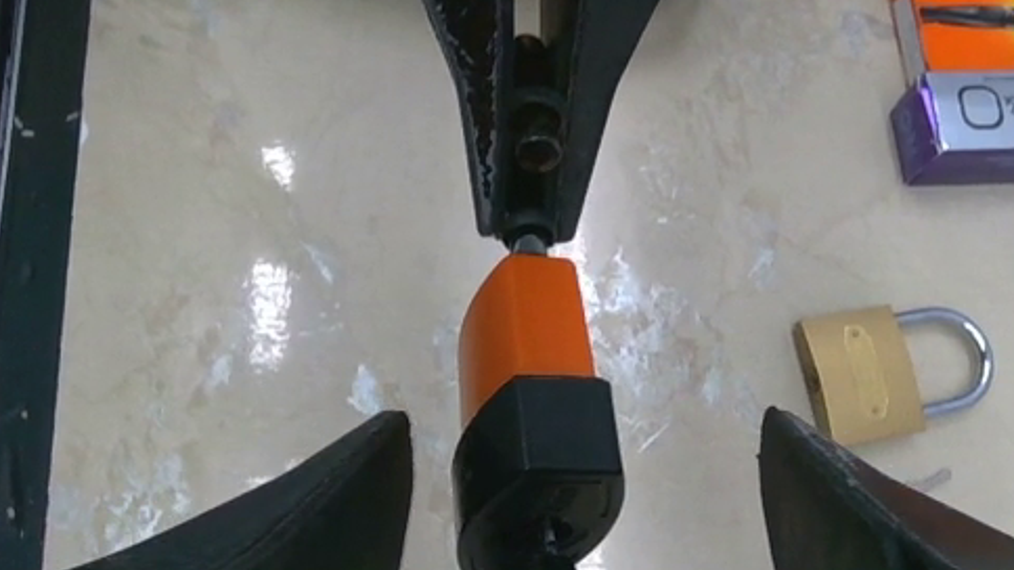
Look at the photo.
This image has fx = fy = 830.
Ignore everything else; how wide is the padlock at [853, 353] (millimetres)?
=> About 64 mm, judging by the image.
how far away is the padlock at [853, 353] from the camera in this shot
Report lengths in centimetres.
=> Roughly 41.1 cm from the viewpoint.
